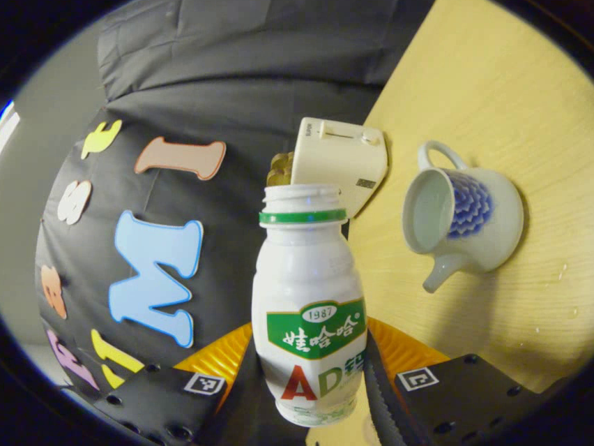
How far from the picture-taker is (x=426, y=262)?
19.9cm

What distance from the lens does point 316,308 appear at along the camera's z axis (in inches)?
3.14

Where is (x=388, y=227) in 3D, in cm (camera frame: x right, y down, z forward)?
(13.5, 0.7, 31.0)

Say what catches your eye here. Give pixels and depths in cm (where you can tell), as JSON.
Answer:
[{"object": "teapot", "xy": [465, 219]}, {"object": "pale wood-grain table", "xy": [507, 106]}, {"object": "boxy cream toaster", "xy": [339, 162], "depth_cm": 32.0}, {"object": "water bottle", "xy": [309, 302]}]

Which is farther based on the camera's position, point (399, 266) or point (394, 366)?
point (399, 266)

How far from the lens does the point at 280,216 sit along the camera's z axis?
0.088 meters

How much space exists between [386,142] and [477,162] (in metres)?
0.253

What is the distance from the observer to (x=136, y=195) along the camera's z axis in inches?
20.29

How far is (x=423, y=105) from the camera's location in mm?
231

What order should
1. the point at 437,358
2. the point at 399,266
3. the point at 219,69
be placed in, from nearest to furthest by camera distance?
1. the point at 437,358
2. the point at 399,266
3. the point at 219,69

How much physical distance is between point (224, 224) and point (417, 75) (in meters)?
0.534

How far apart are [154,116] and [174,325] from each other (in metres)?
0.671

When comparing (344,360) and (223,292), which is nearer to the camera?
(344,360)

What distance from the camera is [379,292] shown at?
0.295 m

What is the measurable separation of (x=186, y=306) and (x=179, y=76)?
0.681m

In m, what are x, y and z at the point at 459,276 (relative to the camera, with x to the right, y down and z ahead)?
(0.133, 0.051, 0.143)

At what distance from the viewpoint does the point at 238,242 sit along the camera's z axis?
1.686 ft

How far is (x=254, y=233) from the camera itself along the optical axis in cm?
52.2
